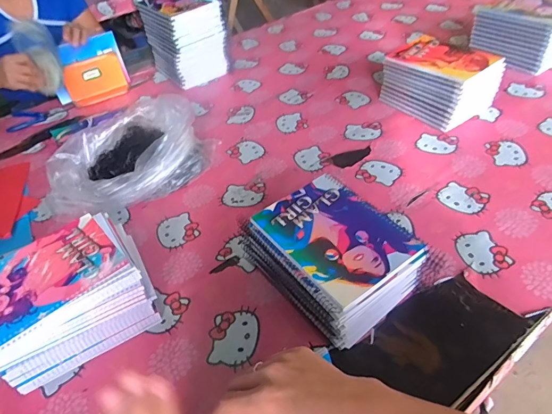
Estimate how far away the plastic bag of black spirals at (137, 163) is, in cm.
79.8
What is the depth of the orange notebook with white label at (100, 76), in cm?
109.4
